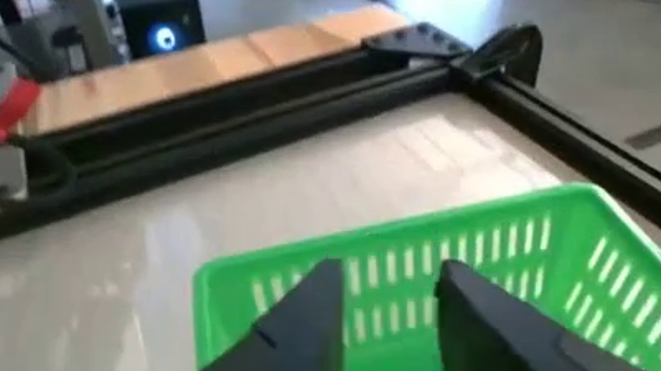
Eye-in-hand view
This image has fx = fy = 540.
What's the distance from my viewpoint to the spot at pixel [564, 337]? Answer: 7.2 cm
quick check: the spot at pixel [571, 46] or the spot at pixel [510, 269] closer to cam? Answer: the spot at pixel [510, 269]
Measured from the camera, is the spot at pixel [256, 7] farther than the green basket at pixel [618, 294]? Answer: yes
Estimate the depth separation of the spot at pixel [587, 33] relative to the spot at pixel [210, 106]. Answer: 200.2 cm
